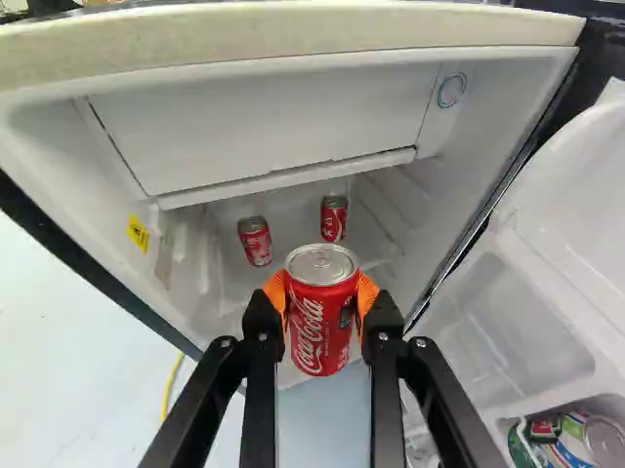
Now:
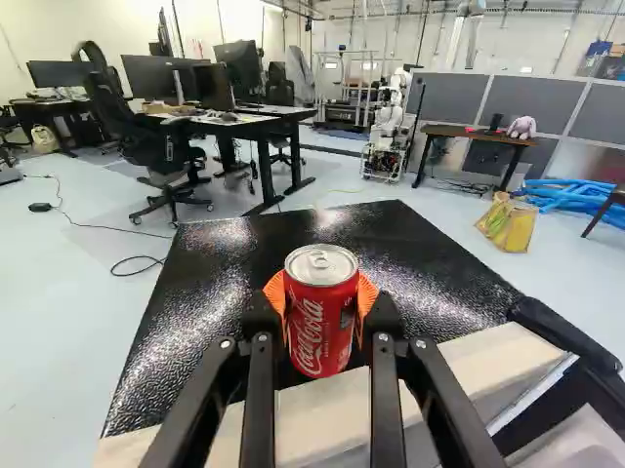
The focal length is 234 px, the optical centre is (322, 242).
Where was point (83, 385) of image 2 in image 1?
[68, 288]
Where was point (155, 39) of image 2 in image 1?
out of view
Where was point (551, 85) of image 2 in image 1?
out of view
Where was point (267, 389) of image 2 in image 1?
on the gripper
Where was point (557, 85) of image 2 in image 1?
out of view
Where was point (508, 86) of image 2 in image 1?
out of view
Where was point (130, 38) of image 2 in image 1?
out of view
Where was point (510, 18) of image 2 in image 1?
out of view
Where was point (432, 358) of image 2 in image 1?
on the gripper
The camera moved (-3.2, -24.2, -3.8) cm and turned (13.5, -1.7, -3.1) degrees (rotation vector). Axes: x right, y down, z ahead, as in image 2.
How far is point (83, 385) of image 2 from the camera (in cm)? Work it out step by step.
Same point in image 1: (68, 288)
Lens distortion: too large to triangulate
Depth ≈ 91.3 cm
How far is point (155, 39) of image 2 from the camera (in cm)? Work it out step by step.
Same point in image 1: out of view, so can't triangulate
Depth ≈ 449.8 cm
